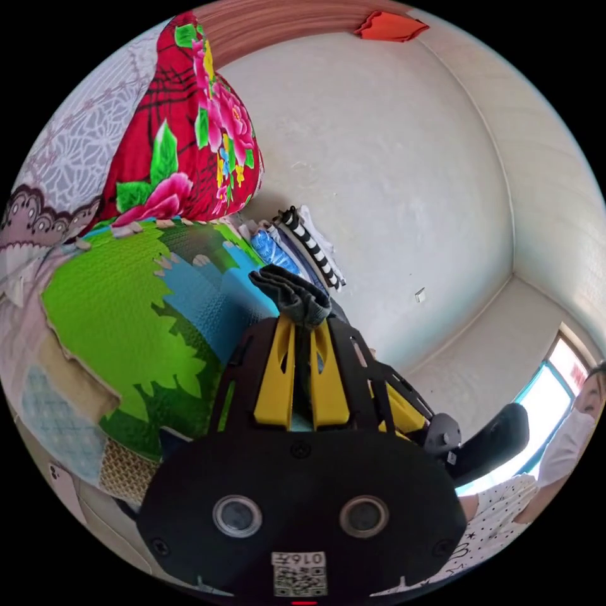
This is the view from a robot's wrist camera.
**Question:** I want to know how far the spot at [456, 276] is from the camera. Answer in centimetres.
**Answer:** 133.5

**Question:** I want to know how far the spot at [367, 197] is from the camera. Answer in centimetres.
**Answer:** 93.6

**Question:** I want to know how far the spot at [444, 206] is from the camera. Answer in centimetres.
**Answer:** 98.3

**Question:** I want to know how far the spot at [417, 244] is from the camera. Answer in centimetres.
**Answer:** 113.7

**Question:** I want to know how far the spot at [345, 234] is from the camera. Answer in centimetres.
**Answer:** 104.9

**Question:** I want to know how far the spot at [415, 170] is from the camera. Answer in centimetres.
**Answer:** 84.3

